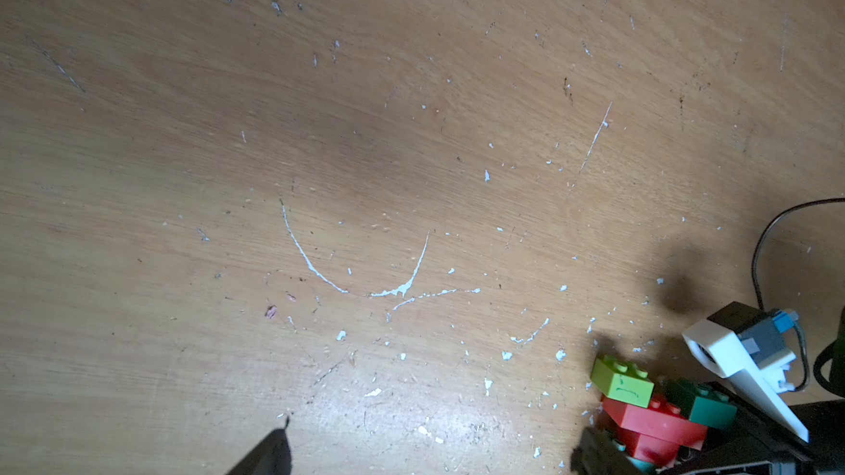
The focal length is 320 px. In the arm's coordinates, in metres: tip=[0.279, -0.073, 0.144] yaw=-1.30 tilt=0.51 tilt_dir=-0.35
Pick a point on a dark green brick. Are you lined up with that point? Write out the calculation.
Dark green brick: pixel (701, 405)
Going straight down, the gripper lands at: (361, 324)
Gap right in the image ≈ 0.262 m
Gap up in the image ≈ -0.071 m
Image right, in the arm's axes = (cos(yaw), sin(yaw)) = (cos(-1.30), sin(-1.30)) = (0.267, -0.964)
Image up, in the arm's axes = (-sin(yaw), cos(yaw)) = (0.964, 0.267)
Move = gap right × image right + gap up × image up = 0.262 × (0.267, -0.964) + (-0.071) × (0.964, 0.267) = (0.002, -0.272) m
Goal = tip + move = (0.279, -0.073) + (0.002, -0.272) = (0.281, -0.345) m
Distance to move = √(0.002² + (-0.272)²) = 0.272 m
Lined up (within 0.02 m)? 0.272 ≥ 0.02, so no
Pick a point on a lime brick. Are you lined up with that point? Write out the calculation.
Lime brick: pixel (621, 381)
Going straight down, the gripper lands at: (361, 324)
Gap right in the image ≈ 0.197 m
Gap up in the image ≈ -0.050 m
Image right, in the arm's axes = (cos(yaw), sin(yaw)) = (cos(-1.30), sin(-1.30)) = (0.267, -0.964)
Image up, in the arm's axes = (-sin(yaw), cos(yaw)) = (0.964, 0.267)
Move = gap right × image right + gap up × image up = 0.197 × (0.267, -0.964) + (-0.050) × (0.964, 0.267) = (0.004, -0.203) m
Goal = tip + move = (0.279, -0.073) + (0.004, -0.203) = (0.283, -0.276) m
Distance to move = √(0.004² + (-0.203)²) = 0.203 m
Lined up (within 0.02 m)? 0.203 ≥ 0.02, so no
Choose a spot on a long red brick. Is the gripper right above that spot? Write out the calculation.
Long red brick: pixel (657, 420)
Going straight down, the gripper lands at: (361, 324)
Gap right in the image ≈ 0.226 m
Gap up in the image ≈ -0.082 m
Image right, in the arm's axes = (cos(yaw), sin(yaw)) = (cos(-1.30), sin(-1.30)) = (0.267, -0.964)
Image up, in the arm's axes = (-sin(yaw), cos(yaw)) = (0.964, 0.267)
Move = gap right × image right + gap up × image up = 0.226 × (0.267, -0.964) + (-0.082) × (0.964, 0.267) = (-0.019, -0.240) m
Goal = tip + move = (0.279, -0.073) + (-0.019, -0.240) = (0.260, -0.313) m
Distance to move = √((-0.019)² + (-0.240)²) = 0.241 m
Lined up (within 0.02 m)? 0.241 ≥ 0.02, so no
